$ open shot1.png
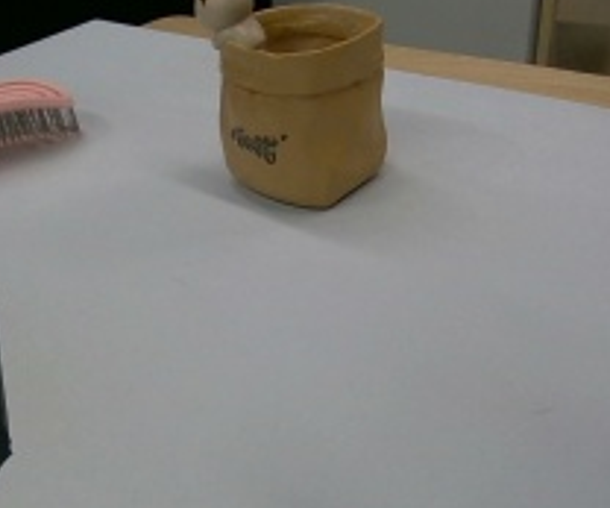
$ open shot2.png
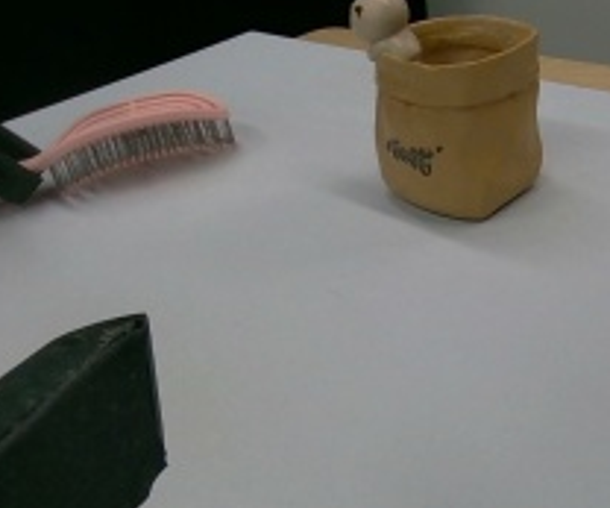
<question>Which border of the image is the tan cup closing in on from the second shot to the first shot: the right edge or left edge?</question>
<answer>left edge</answer>
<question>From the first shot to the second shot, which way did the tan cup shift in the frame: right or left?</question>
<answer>right</answer>
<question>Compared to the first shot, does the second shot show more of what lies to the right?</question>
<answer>no</answer>
